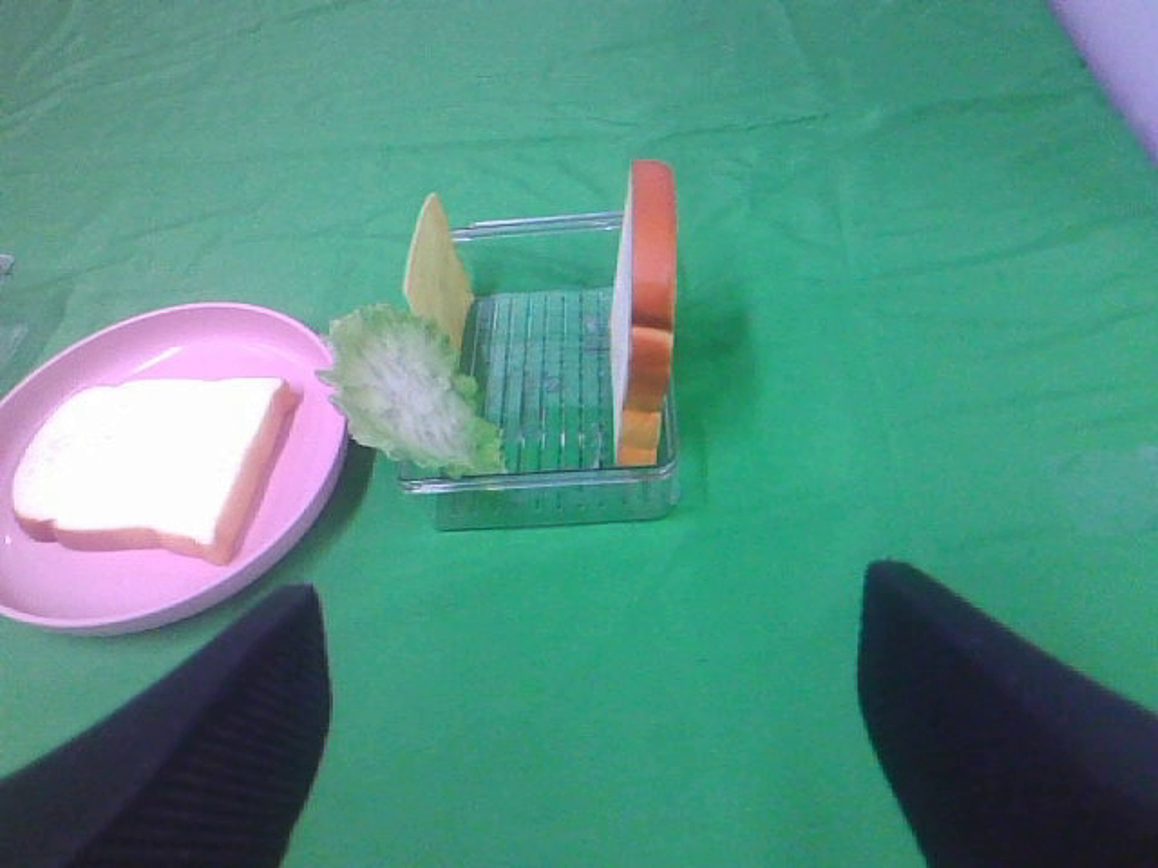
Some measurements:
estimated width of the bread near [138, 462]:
13.5 centimeters
